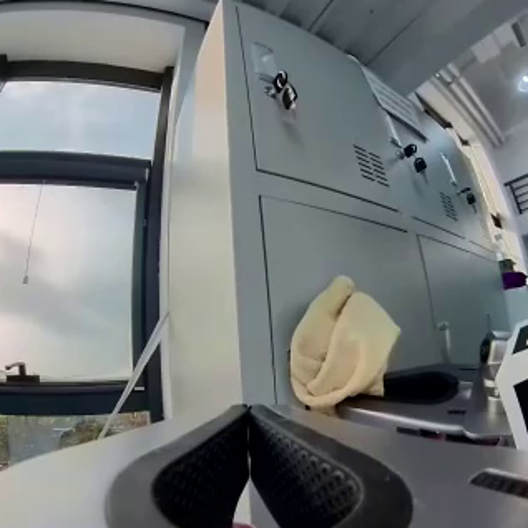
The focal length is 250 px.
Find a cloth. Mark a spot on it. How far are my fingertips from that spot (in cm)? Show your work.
Where the fingertips would meet: at (259, 399), depth ≈ 11.0 cm
Cloth: at (341, 339), depth ≈ 18.0 cm
Forward = object depth - fingertip depth = 18.0 - 11.0 = 7.0 cm
Right of the fingertips ≈ 6.7 cm
Down from the fingertips ≈ -1.2 cm
Total distance = √(forward² + right² + down²) = √(7.0² + 6.7² + (-1.2)²) = 9.8 cm
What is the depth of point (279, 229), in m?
0.23
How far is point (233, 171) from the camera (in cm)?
22.8
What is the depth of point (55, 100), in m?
0.84
